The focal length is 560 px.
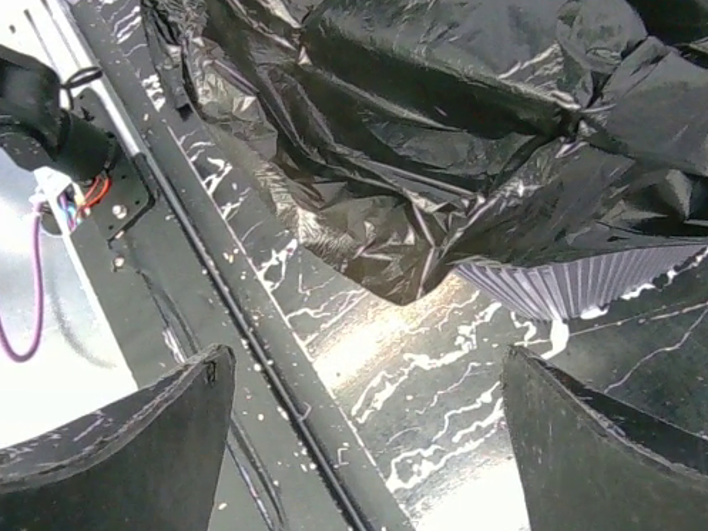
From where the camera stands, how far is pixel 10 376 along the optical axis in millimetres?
617

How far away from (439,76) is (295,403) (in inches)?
15.10

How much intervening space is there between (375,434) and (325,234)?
326 millimetres

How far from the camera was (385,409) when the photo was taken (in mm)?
438

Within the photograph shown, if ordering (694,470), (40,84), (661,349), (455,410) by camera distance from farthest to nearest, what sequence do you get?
(40,84) → (455,410) → (661,349) → (694,470)

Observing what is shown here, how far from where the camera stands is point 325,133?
15.7cm

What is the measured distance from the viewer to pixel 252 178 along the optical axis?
0.151 metres

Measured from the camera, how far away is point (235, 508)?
46.2 centimetres

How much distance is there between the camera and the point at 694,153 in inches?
4.59

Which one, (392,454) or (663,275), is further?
(392,454)

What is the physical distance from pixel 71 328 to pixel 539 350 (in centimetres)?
47.5

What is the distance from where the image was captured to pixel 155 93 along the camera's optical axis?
0.636m

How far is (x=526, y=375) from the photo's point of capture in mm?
123

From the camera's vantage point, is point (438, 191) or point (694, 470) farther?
point (438, 191)

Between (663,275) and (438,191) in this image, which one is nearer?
(438,191)

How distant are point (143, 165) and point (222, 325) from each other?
0.212 m

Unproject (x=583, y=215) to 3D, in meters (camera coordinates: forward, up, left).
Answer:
(0.127, 0.011, -0.053)

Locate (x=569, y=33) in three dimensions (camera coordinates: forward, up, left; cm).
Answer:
(11.7, 4.9, -4.5)

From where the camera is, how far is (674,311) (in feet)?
1.221

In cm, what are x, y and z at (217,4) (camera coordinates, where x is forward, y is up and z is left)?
(19.0, 8.7, 4.5)

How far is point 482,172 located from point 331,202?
1.54 inches

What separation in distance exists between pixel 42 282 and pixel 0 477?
638 mm

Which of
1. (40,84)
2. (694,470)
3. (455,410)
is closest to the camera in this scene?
(694,470)
